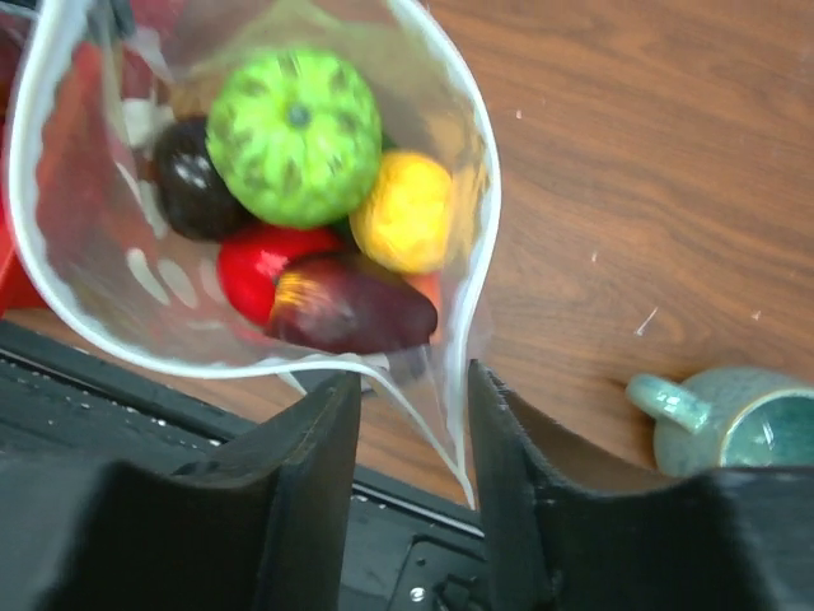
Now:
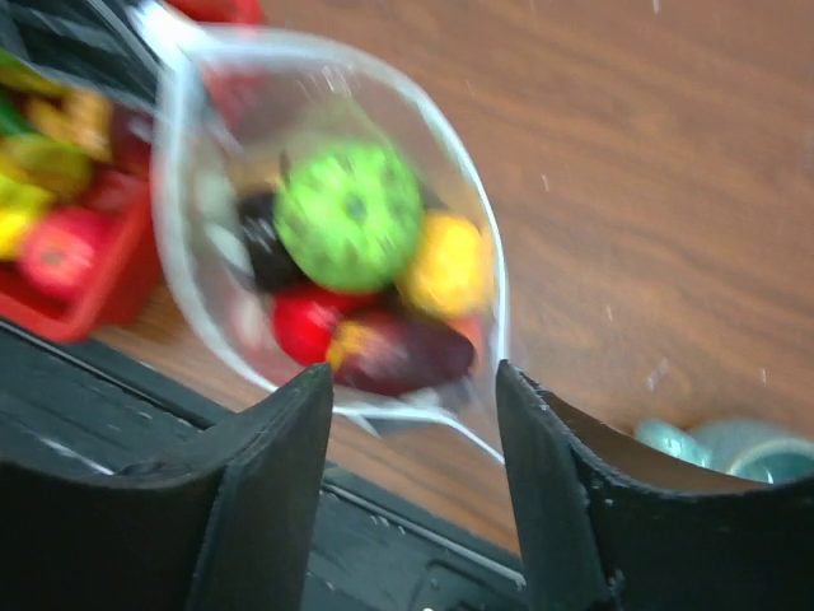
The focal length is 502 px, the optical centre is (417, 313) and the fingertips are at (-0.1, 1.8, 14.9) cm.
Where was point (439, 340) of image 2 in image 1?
[394, 299]
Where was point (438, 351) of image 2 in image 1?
[392, 312]
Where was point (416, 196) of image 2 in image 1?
[375, 116]
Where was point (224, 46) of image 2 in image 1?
out of view
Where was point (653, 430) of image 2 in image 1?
[646, 385]
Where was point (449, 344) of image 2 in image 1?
[406, 304]
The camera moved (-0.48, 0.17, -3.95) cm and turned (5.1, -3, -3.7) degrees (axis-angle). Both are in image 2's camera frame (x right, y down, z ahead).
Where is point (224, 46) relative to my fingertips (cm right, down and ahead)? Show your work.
Same point in image 1: out of view, so can't triangulate
Depth ≈ 17.7 cm
Right of the camera = (x - centre x) · depth / focal length = (224 - 417) · 17.7 / 502 = -6.8 cm
Down from the camera = (y - centre y) · depth / focal length = (46 - 313) · 17.7 / 502 = -9.4 cm
From the fingertips = (right, down, depth) - fingertips = (-6.8, -9.4, 17.7) - (-0.1, 1.8, 14.9) = (-6.7, -11.2, 2.8) cm
Is that point where the fingertips would close? no
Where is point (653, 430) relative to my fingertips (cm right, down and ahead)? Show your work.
Same point in image 1: (646, 385)
Lens distortion: small
With the camera's turn undone = (646, 385) rotated by (-5.1, 3, 3.7) degrees = (676, 450)
Shift in x = 676 - 653 = 23 px
Pixels from centre = 676 - 417 = 259 px
Depth = (focal length · move right - pixels from centre · move ahead) / shift = (502 · (-0.48) - 259 · (-3.95)) / 23 = (-240.96 - (-1023.05)) / 23 = 782.09 / 23 = 34.0 cm
Right of the camera ≈ 16.1 cm
Down from the camera ≈ 8.0 cm
From the fingertips = (right, down, depth) - fingertips = (16.1, 8.0, 34.0) - (-0.1, 1.8, 14.9) = (16.2, 6.2, 19.1) cm
Is that point where the fingertips would close? no
